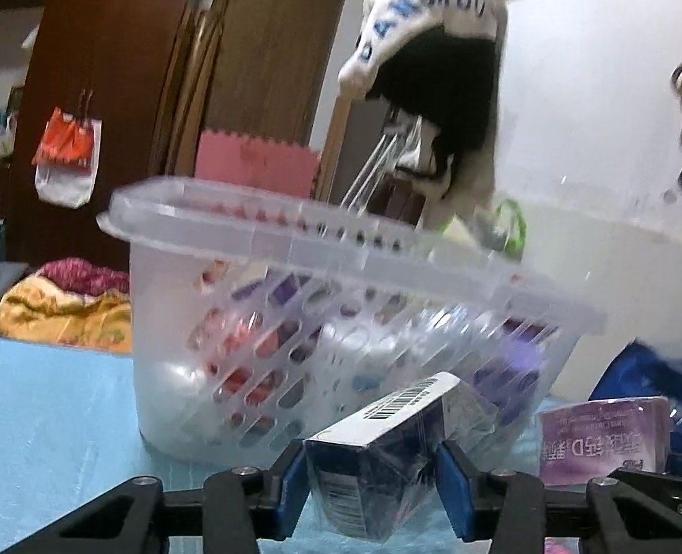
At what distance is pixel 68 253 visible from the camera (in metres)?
2.112

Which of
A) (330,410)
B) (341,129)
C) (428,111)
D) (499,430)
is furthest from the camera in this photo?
(341,129)

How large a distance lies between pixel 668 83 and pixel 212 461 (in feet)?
3.377

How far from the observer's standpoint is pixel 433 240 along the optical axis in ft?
1.295

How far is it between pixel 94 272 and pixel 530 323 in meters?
1.142

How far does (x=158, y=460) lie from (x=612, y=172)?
1.002 metres

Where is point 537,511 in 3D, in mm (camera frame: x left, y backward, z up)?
(-39, -77, -45)

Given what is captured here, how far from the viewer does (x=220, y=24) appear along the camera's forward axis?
2491mm

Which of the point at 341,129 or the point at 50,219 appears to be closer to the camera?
the point at 50,219

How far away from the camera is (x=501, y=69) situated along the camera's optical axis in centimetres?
131.1

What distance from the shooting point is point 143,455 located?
0.705 feet

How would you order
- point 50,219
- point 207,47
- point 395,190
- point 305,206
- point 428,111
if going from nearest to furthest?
1. point 305,206
2. point 428,111
3. point 395,190
4. point 50,219
5. point 207,47

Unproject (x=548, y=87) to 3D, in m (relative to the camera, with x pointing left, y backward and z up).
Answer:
(-0.548, -1.096, 0.539)

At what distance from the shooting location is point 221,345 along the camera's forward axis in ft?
0.666

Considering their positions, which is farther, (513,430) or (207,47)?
(207,47)

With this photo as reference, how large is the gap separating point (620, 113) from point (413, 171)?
73.2 cm

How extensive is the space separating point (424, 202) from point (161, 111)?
1468mm

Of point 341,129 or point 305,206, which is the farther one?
point 341,129

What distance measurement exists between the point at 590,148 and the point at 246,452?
1025mm

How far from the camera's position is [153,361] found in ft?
0.677

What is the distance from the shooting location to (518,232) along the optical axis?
113.9 centimetres

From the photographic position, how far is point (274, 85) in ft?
8.950

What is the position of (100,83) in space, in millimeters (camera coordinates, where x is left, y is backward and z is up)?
(1215, -1966, 1015)
